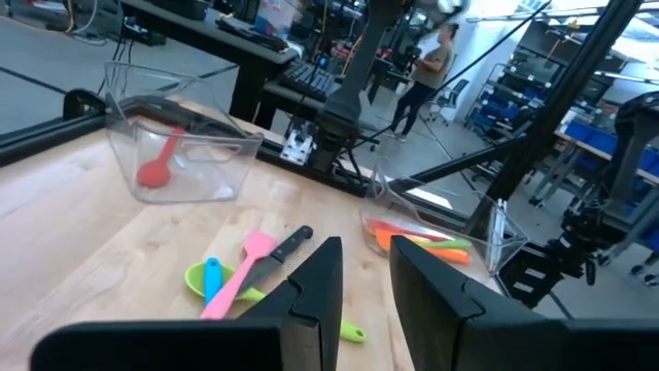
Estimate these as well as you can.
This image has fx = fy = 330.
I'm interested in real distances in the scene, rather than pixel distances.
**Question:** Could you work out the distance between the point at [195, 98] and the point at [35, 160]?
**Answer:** 28.3 cm

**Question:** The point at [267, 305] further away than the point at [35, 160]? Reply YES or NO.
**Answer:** NO

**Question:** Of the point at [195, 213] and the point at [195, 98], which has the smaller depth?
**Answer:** The point at [195, 213]

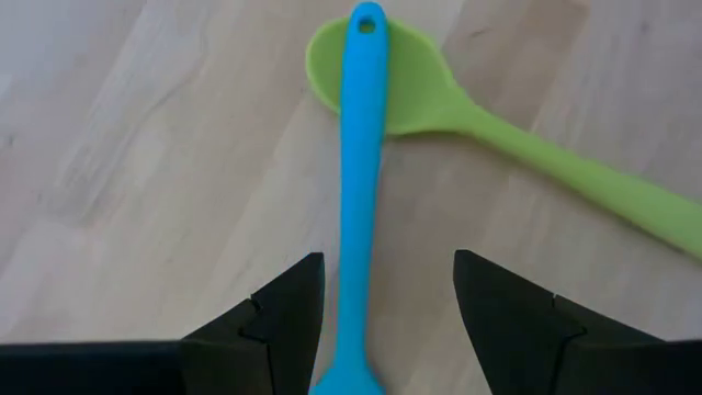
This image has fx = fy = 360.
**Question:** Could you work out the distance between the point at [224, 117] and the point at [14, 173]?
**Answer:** 10.9 cm

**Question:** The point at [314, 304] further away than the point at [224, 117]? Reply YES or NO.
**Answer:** NO

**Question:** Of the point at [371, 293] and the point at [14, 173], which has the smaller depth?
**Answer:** The point at [371, 293]

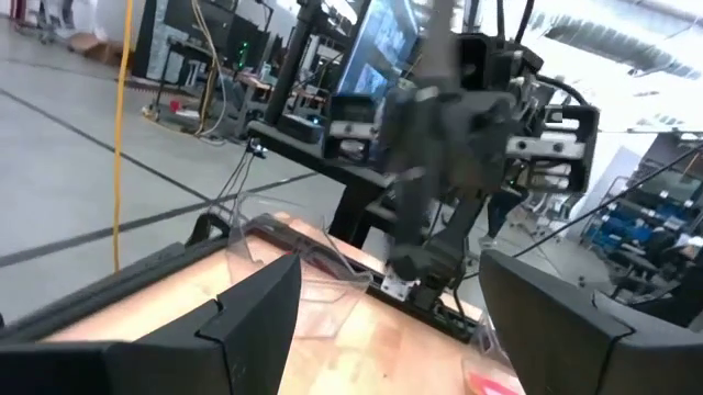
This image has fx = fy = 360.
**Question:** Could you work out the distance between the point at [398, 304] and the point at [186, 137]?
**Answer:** 415.9 cm

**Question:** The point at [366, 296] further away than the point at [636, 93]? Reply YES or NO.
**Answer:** NO

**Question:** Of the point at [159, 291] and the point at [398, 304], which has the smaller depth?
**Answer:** The point at [159, 291]

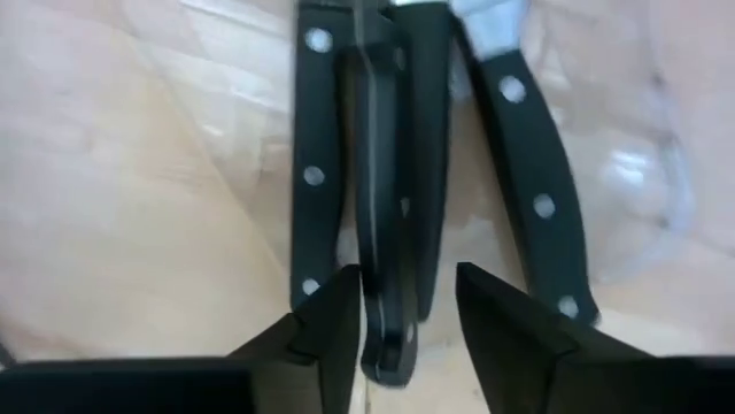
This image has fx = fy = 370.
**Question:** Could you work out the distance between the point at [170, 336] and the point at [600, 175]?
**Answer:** 18.0 cm

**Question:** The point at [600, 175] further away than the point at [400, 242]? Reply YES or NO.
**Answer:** YES

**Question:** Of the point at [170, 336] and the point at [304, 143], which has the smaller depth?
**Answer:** The point at [304, 143]

